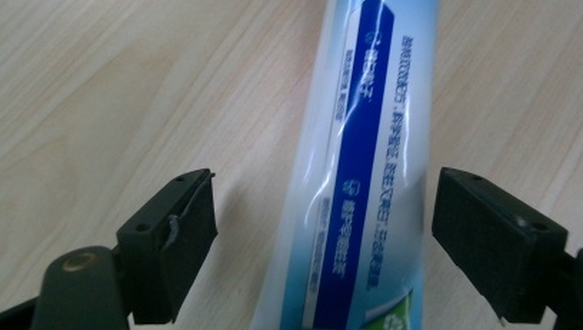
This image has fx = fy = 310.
Measured from the camera, the tube at <363, 173> is 10 centimeters away.
From the tube at <363, 173> to the spot at pixel <517, 70> it is 9 centimeters.
From the viewpoint of this photo, the spot at pixel <299, 265> is 10 centimeters away.
The 3D distance between the spot at pixel <483, 29> and the spot at pixel <265, 59> comes to 9 centimeters.
The range from the camera to the spot at pixel <23, 163> is 12 centimeters.
